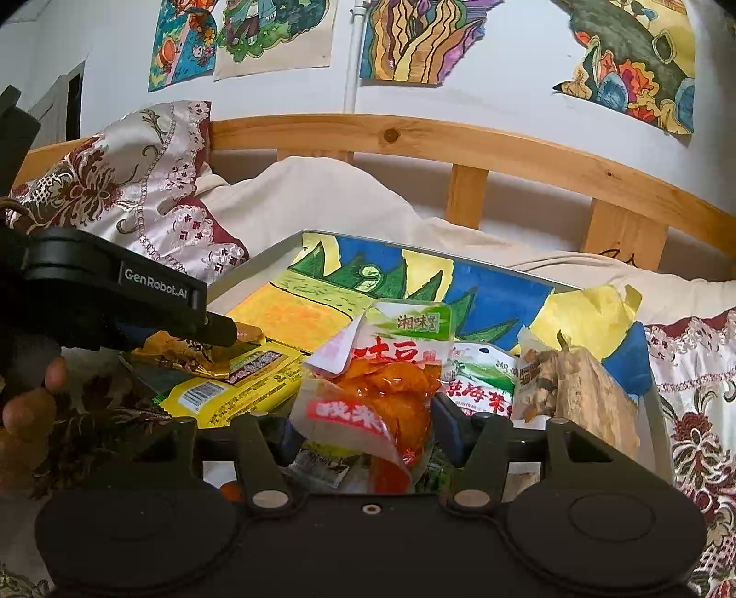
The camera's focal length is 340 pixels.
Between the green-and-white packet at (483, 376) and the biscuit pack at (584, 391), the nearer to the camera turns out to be the biscuit pack.
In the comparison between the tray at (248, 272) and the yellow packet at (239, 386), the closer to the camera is the yellow packet.
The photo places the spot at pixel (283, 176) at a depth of 396 mm.
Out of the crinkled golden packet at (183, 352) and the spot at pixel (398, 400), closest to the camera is the spot at pixel (398, 400).
